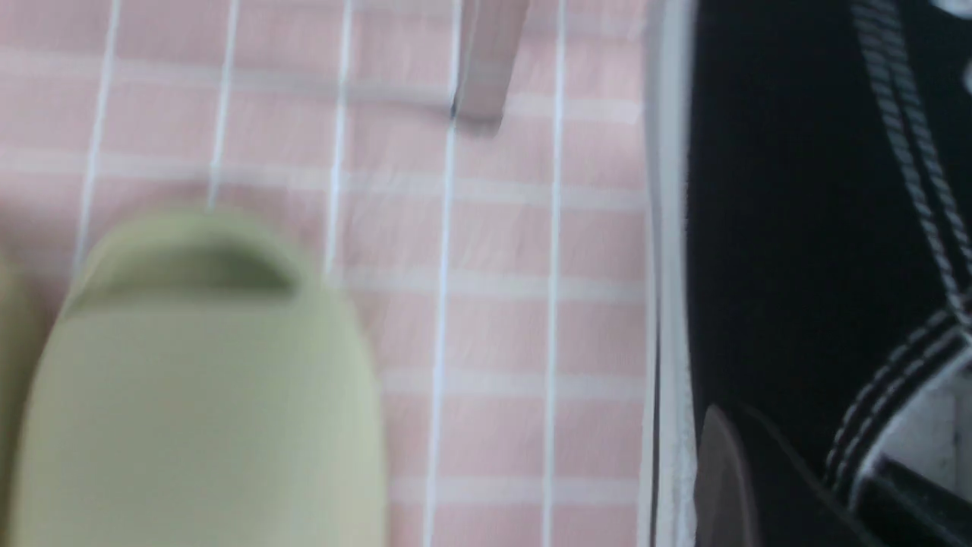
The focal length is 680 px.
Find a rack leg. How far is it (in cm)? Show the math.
Position in the image: (486, 61)
Edges: (458, 63), (512, 68)
Size in the image = sqrt((512 - 458)**2 + (68 - 63)**2) = 54 px
Physical size ~ 2.1 cm
Depth = focal length * physical size / size in the image = 680 * 2.1 / 54 = 26.4 cm
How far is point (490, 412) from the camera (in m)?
0.28
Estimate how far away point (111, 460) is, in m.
0.20
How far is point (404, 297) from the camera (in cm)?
28.6
